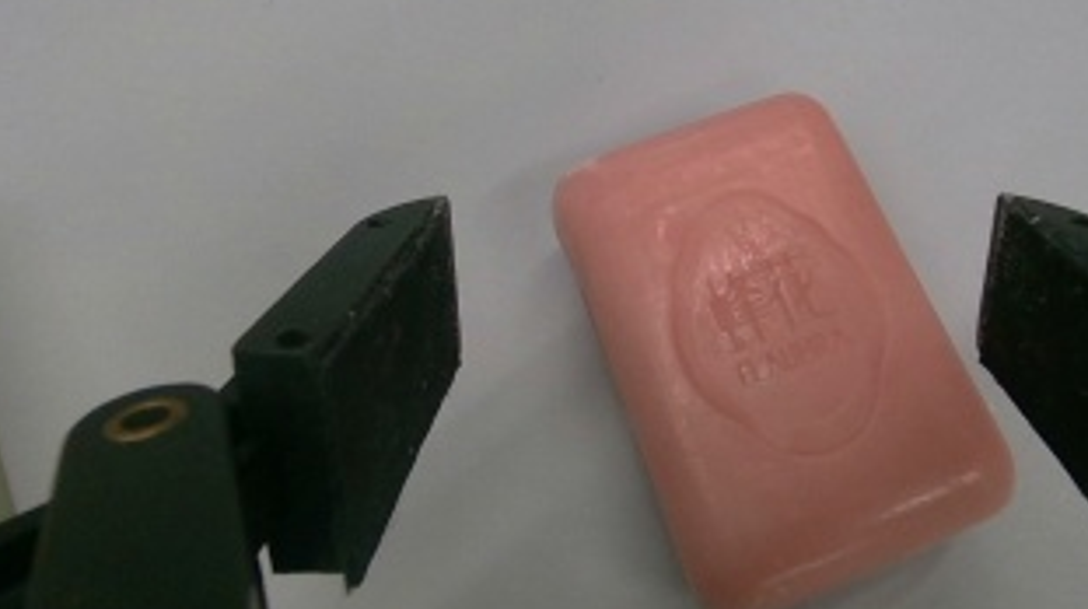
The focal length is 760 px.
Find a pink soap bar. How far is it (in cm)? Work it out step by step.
Position in the image: (816, 435)
Edges: (693, 128), (868, 567)
Size in pixels = sqrt((868 - 693)^2 + (567 - 128)^2) = 473 px
Real size ≈ 7.2 cm
Distance = focal length * real size / size in pixels = 760 * 7.2 / 473 = 11.6 cm
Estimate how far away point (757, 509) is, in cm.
10.8
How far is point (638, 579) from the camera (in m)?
0.13
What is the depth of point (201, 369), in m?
0.14
